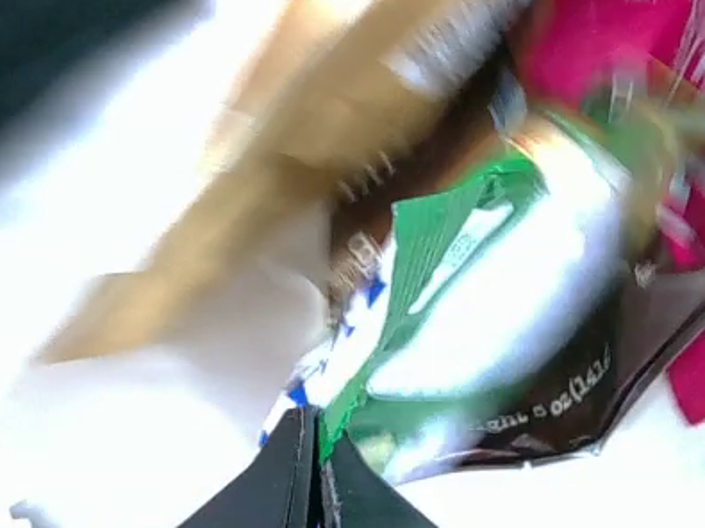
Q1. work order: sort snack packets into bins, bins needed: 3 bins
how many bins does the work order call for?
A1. 3 bins

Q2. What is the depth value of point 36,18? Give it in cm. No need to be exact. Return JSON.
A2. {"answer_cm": 14}

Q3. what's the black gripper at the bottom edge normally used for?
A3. grabbing and holding things

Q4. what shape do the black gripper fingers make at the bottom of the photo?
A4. they taper upward to a point, kind of like a triangle.

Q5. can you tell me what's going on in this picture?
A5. a blurry close-up of a black gripper at a green packet with a crimped edge, among other colorful packages on a white surface.

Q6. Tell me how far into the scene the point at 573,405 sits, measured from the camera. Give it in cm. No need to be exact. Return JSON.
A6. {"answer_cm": 23}

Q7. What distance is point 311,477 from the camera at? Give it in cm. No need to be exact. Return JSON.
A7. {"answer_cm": 10}

